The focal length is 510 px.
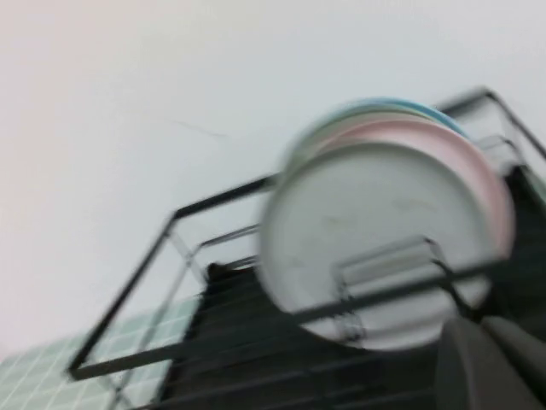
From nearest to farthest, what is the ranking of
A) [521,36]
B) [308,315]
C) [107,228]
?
[308,315], [521,36], [107,228]

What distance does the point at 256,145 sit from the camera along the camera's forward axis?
1.853ft

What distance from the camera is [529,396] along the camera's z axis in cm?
8.2

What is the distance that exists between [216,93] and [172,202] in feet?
0.479

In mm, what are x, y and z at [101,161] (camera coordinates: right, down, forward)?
(-193, -58, 609)

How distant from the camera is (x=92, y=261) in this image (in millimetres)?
679

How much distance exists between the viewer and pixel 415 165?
372mm

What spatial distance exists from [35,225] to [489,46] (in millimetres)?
564

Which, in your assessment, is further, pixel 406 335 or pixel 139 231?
pixel 139 231

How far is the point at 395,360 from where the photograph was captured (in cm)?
40.7

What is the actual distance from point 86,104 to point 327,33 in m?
0.277

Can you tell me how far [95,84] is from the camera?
56.9 cm

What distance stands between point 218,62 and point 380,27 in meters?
0.164

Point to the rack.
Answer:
(223, 342)

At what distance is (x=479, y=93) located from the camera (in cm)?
49.7

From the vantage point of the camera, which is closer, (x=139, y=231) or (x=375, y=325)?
(x=375, y=325)

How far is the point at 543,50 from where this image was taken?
0.477m

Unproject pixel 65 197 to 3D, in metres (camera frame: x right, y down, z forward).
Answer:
(-0.248, -0.016, 0.641)
